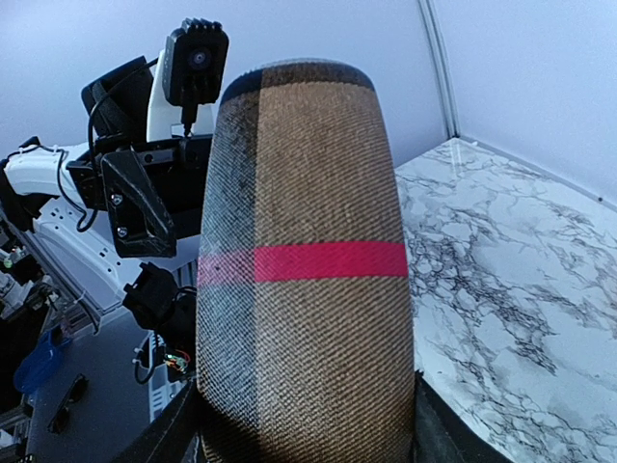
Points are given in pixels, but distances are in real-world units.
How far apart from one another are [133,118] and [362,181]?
0.739 ft

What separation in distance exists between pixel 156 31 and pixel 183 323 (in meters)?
0.527

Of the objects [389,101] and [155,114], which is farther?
[389,101]

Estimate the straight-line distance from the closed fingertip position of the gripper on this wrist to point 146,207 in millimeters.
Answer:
114

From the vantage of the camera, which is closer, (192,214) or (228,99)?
(228,99)

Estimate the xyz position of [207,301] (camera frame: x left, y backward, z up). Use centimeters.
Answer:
(2.6, -8.8, -2.0)

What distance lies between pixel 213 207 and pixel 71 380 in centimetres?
72.6

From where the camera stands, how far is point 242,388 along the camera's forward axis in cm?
7.5

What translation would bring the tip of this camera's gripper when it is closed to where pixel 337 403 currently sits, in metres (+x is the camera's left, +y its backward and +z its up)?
(-0.008, 0.022, 0.010)

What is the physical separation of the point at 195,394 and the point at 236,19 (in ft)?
2.117

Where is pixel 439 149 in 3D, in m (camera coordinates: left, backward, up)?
(-0.334, -0.742, 0.191)

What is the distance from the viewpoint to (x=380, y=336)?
0.258ft

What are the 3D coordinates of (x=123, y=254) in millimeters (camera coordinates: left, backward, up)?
(109, -186, -16)

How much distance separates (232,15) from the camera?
0.534 m

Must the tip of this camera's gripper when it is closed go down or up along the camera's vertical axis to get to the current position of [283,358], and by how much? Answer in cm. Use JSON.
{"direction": "up", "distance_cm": 2.1}

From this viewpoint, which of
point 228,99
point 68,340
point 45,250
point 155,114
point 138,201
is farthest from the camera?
point 68,340

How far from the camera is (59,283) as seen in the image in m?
0.634

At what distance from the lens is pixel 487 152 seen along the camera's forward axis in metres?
0.662

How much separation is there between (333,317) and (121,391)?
0.591m

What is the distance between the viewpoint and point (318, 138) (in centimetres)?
9.6

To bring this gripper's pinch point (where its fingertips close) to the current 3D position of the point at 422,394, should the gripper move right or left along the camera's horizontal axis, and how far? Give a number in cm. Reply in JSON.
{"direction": "right", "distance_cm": 3.1}

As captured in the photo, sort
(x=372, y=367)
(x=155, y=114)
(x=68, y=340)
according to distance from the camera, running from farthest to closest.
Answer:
(x=68, y=340) > (x=155, y=114) > (x=372, y=367)

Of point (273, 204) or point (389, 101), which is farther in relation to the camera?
point (389, 101)

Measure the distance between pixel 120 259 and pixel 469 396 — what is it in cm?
50.6

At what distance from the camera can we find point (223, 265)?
88mm

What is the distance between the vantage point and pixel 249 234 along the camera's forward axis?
0.288 feet

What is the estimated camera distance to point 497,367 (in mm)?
321
